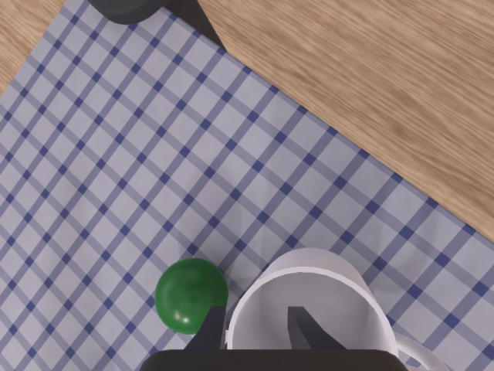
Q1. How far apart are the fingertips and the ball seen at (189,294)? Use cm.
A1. The separation between the fingertips and the ball seen at (189,294) measures 9.5 centimeters.

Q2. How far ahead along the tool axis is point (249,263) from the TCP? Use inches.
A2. Depth-wise, along the approach, point (249,263) lies in front of the fingers by 5.0 inches.

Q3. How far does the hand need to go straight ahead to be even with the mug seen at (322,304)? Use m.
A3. The gripper's remaining advance to be level with the mug seen at (322,304) is 0.105 meters.

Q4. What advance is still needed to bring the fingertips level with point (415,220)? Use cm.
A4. Measured along the approach axis, the fingertips are short of point (415,220) by 10.2 centimeters.

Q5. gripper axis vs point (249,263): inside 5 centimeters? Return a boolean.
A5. true

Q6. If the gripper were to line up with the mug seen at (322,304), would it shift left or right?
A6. To center on the mug seen at (322,304), the arm must translate right.

